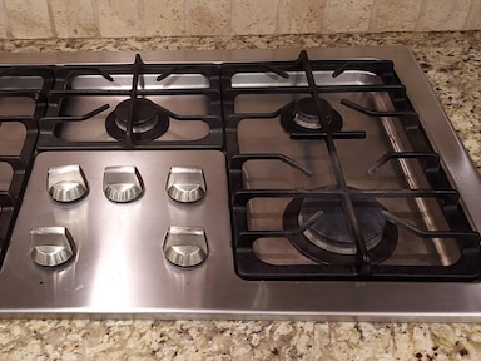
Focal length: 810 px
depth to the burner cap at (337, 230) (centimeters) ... 101.3
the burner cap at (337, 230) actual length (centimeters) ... 14.3
